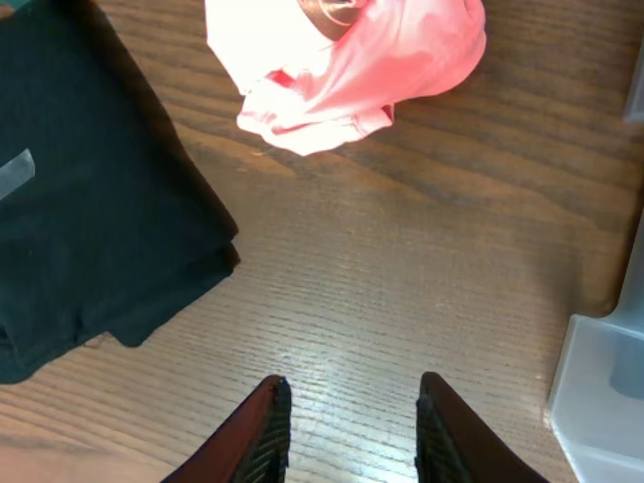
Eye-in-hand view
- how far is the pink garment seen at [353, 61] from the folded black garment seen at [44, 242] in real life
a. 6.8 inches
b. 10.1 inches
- a
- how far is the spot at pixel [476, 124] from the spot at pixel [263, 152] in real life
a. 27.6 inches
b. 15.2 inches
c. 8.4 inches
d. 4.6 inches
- d
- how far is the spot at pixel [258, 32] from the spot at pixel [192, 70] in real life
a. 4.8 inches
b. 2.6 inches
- b
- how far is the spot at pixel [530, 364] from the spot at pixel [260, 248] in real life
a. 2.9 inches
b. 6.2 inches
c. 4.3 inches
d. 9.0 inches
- b
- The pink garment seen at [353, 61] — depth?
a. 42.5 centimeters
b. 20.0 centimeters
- b
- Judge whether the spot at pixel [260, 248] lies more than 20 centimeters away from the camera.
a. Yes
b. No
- a
